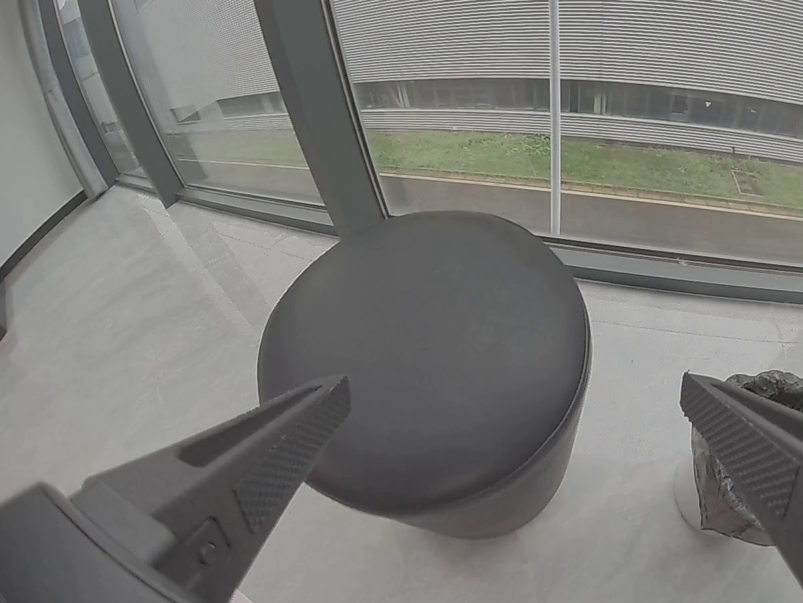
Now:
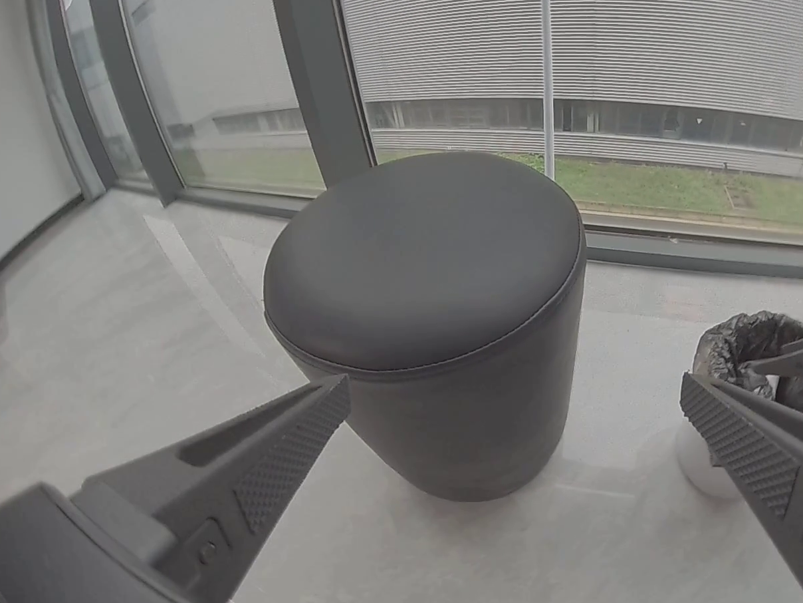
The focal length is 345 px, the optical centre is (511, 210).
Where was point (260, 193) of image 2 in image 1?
[260, 198]
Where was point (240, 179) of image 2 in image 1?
[239, 183]
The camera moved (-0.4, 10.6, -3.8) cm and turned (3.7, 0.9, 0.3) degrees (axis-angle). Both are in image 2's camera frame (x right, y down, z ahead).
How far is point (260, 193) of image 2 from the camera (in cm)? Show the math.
In image 1: (260, 198)
Lens distortion: too large to triangulate
Depth ~ 125.3 cm
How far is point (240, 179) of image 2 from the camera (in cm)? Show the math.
In image 1: (239, 183)
Lens distortion: too large to triangulate
Depth ~ 127.5 cm
